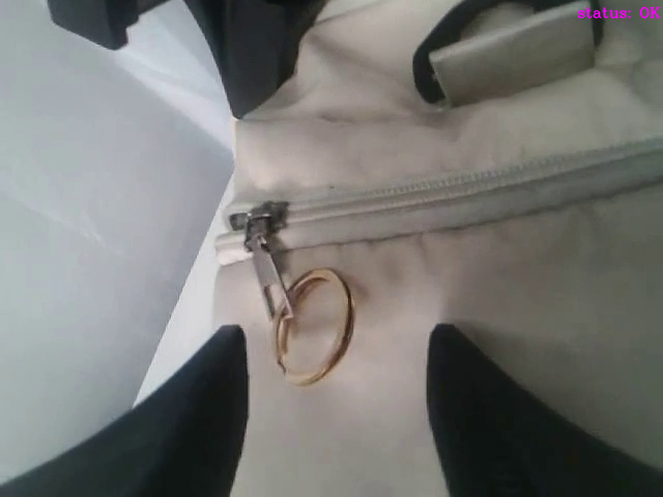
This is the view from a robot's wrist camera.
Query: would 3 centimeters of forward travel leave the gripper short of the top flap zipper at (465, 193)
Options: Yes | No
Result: No
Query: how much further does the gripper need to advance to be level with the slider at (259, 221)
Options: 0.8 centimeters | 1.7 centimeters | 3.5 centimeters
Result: 3.5 centimeters
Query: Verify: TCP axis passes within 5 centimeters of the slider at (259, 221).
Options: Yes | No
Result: Yes
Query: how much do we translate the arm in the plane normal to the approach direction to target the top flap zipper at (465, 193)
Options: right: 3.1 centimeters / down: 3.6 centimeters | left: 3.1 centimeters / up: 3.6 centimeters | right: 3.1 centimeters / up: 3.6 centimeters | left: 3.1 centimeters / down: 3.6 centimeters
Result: right: 3.1 centimeters / up: 3.6 centimeters
